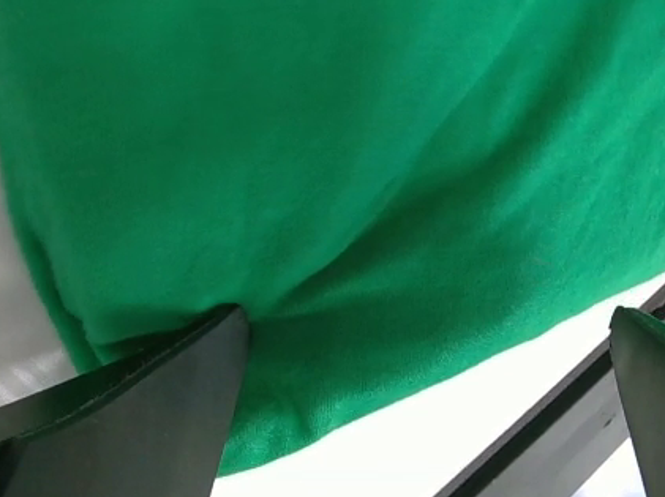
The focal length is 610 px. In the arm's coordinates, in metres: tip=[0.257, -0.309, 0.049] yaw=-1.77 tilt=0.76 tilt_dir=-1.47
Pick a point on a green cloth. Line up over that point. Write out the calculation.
Green cloth: pixel (397, 98)
Where the gripper would land: (349, 275)
Gap right in the image ≈ 0.016 m
Gap up in the image ≈ 0.045 m
Image right, in the arm's axes = (cos(yaw), sin(yaw)) = (cos(-1.77), sin(-1.77)) = (-0.198, -0.980)
Image up, in the arm's axes = (-sin(yaw), cos(yaw)) = (0.980, -0.198)
Move = gap right × image right + gap up × image up = 0.016 × (-0.198, -0.980) + 0.045 × (0.980, -0.198) = (0.041, -0.025) m
Goal = tip + move = (0.257, -0.309) + (0.041, -0.025) = (0.298, -0.334) m
Distance to move = √(0.041² + (-0.025)²) = 0.048 m
Lined up before moving (within 0.02 m)? 0.048 ≥ 0.02, so no
